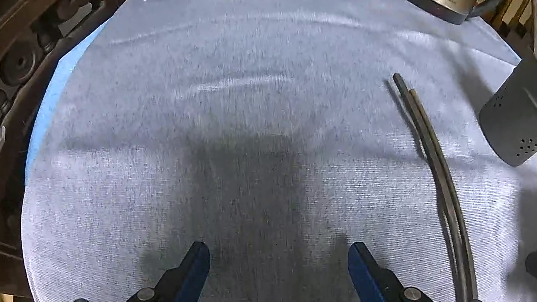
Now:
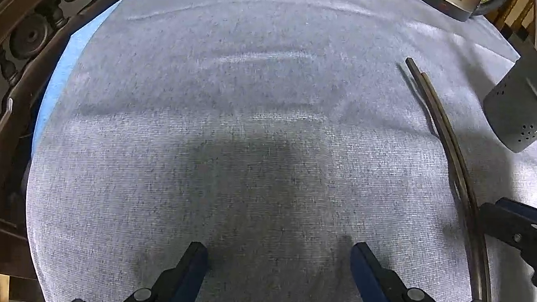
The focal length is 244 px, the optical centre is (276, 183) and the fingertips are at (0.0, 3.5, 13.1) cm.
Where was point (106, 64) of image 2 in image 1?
[90, 94]
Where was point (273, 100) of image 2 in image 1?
[246, 133]
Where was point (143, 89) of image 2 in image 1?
[122, 122]
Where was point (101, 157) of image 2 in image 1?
[85, 193]
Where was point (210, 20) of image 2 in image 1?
[189, 43]
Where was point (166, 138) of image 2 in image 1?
[142, 176]
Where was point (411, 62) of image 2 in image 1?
[398, 79]
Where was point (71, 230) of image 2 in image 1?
[63, 261]
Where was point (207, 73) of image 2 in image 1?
[184, 103]
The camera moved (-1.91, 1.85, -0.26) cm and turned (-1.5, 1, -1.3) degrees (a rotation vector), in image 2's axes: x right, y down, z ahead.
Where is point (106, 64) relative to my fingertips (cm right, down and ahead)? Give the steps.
In image 1: (90, 94)
Lens distortion: too large to triangulate
Depth ≈ 17.1 cm
Right of the camera ≈ -16.3 cm
Down from the camera ≈ -11.4 cm
Offset = (right, down, depth) − fingertips = (-16.3, -11.4, 17.1) − (0.0, 3.5, 13.1) = (-16.3, -14.9, 4.0) cm
Is that point where the fingertips would close? no
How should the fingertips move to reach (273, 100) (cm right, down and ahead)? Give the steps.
In image 1: (246, 133)
Lens distortion: small
Without the rotation = (246, 133) rotated by (1.5, -1, 1.3) degrees = (243, 125)
Disparity in x = 243 − 273 = -30 px
Pixels from centre = 243 − 276 = -33 px
Depth = (focal length × move right − pixels from centre × move ahead) / disparity = (244 × (-1.91) − (-33) × (-0.26)) / (-30) = (-466.04 − 8.58) / (-30) = -474.62 / (-30) = 15.8 cm
Right of the camera ≈ -0.2 cm
Down from the camera ≈ -5.6 cm
Offset = (right, down, depth) − fingertips = (-0.2, -5.6, 15.8) − (0.0, 3.5, 13.1) = (-0.2, -9.1, 2.7) cm
Is that point where the fingertips would close? no
